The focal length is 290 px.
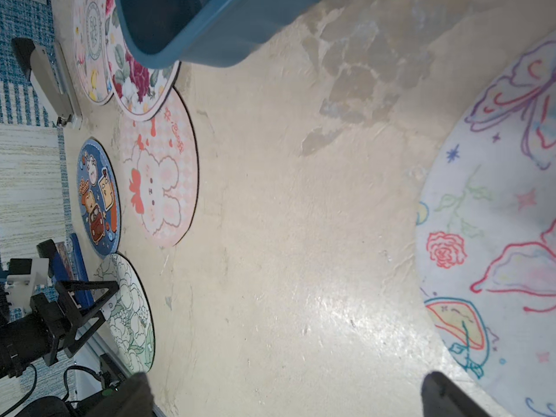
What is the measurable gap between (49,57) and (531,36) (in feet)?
2.226

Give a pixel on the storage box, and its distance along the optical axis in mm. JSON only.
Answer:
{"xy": [218, 24], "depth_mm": 170}

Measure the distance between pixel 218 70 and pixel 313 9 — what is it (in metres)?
0.102

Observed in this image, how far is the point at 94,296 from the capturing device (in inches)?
20.08

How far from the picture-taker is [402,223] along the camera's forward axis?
173 mm

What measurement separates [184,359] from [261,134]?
0.279 meters

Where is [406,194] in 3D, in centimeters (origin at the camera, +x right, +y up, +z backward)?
(7.5, 0.7, -16.9)

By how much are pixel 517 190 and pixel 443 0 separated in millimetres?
95

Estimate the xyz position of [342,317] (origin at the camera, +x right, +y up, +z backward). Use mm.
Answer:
(46, -73, -205)

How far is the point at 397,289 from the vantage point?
0.581 ft

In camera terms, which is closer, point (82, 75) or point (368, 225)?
point (368, 225)

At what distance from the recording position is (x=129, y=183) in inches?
16.07

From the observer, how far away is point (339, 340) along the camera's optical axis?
20.8 centimetres

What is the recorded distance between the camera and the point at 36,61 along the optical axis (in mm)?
500

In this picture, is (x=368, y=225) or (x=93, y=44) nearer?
(x=368, y=225)

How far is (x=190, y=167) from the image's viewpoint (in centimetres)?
30.7

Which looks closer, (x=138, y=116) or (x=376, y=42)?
(x=376, y=42)

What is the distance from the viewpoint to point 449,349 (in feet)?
0.522
